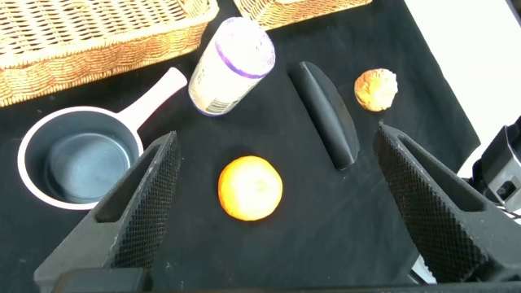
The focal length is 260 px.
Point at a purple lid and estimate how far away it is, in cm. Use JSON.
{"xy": [245, 48], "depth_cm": 25.0}
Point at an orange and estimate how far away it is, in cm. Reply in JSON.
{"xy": [250, 181], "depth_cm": 28.7}
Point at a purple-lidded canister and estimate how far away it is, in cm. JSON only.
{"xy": [236, 63], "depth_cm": 24.7}
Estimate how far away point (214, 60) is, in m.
0.26
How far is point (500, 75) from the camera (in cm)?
62.2
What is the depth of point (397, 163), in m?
0.10
